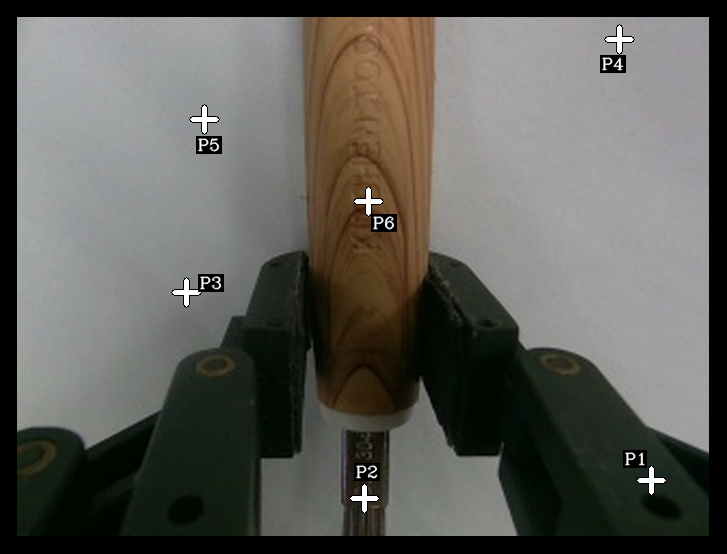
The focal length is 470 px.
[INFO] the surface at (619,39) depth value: 96 millimeters
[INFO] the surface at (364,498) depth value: 89 millimeters
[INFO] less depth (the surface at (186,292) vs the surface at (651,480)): the surface at (651,480)
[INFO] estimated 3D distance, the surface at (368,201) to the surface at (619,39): 65 millimeters
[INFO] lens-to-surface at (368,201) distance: 75 millimeters
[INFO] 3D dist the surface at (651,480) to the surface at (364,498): 53 millimeters
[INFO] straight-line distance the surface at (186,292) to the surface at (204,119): 38 millimeters
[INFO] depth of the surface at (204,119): 96 millimeters
